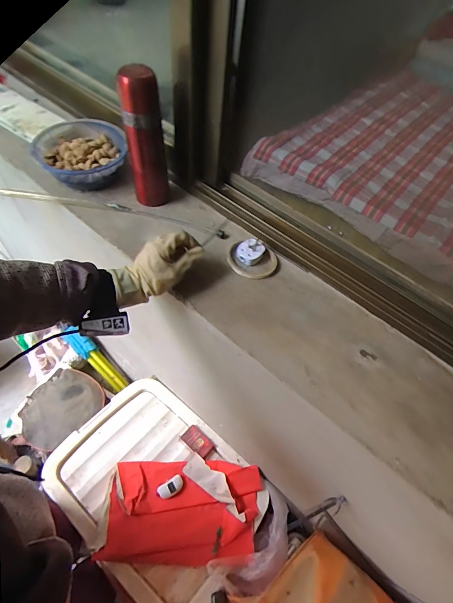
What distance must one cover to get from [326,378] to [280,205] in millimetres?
340

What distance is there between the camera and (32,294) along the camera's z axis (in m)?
0.415

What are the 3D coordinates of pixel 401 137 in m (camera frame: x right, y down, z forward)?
(0.943, -0.886, 1.800)

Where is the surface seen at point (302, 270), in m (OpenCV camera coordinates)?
(0.140, -0.057, 0.615)

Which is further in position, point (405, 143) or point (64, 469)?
point (405, 143)

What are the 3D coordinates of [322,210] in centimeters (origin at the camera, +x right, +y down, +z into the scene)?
(46.9, -44.8, 163.1)

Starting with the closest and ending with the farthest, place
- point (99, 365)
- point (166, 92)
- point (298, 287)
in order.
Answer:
1. point (298, 287)
2. point (166, 92)
3. point (99, 365)

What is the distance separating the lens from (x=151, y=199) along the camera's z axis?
700 millimetres

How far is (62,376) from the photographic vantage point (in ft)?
4.123

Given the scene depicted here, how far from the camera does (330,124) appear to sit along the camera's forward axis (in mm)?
1732

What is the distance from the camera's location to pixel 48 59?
2.497ft

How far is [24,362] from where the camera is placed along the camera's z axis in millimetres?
1420

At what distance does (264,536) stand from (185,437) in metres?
0.333

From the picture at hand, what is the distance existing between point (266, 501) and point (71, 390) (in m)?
0.779

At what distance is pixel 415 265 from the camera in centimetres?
142.8

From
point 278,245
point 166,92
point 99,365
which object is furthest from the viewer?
point 99,365

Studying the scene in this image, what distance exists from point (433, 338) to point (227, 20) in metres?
0.567

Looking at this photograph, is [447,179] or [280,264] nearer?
[280,264]

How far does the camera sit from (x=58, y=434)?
3.802 ft

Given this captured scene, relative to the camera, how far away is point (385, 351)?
1.755 ft

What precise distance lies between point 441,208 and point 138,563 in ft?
5.636

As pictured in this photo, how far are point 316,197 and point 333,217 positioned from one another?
13.0 cm
